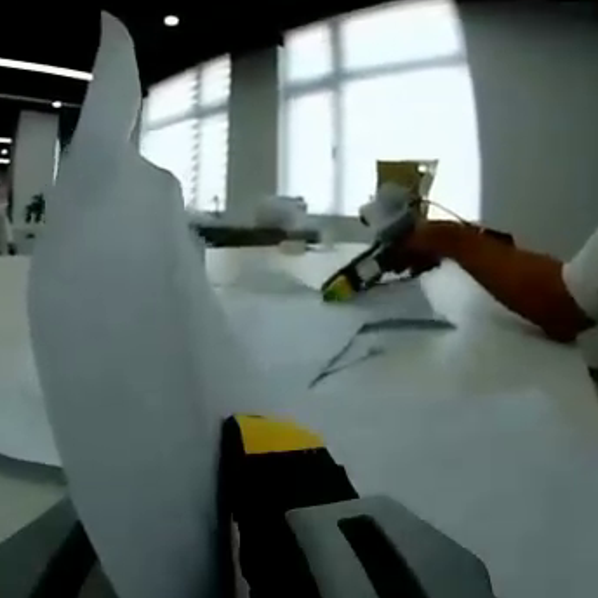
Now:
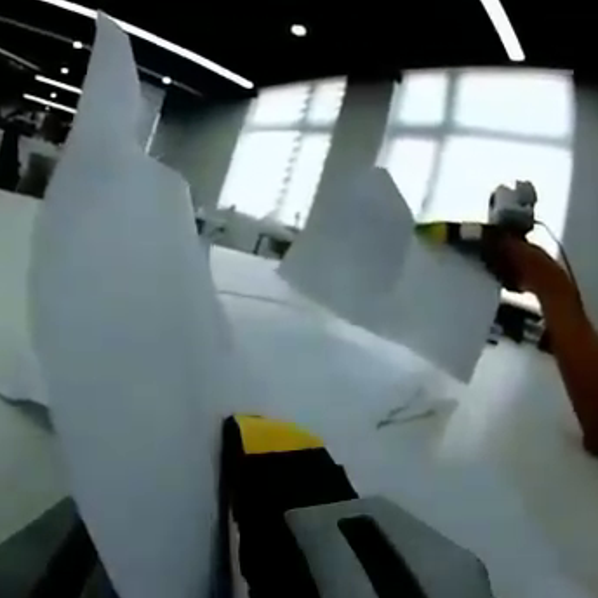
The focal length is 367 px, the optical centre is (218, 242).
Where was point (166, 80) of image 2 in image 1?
[56, 104]
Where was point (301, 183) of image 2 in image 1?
[210, 167]
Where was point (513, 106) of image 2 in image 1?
[400, 38]
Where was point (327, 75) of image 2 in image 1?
[210, 57]
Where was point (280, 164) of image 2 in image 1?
[186, 154]
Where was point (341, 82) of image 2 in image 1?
[225, 60]
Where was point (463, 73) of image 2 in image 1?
[344, 20]
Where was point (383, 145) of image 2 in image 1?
[280, 109]
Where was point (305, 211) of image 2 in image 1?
[221, 193]
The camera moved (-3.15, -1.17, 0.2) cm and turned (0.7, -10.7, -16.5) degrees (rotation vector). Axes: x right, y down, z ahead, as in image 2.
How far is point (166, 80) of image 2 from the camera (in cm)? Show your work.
Same point in image 1: (56, 104)
Lens distortion: too large to triangulate
Estimated depth ~ 549.2 cm
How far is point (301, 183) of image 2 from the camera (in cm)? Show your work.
Same point in image 1: (210, 167)
Lens distortion: small
With the camera's turn undone = (210, 167) rotated by (-0.7, 10.7, 16.5) degrees = (300, 181)
Disparity in y = 181 - 183 = -2 px, too small to triangulate
Estimated depth ~ 379.6 cm
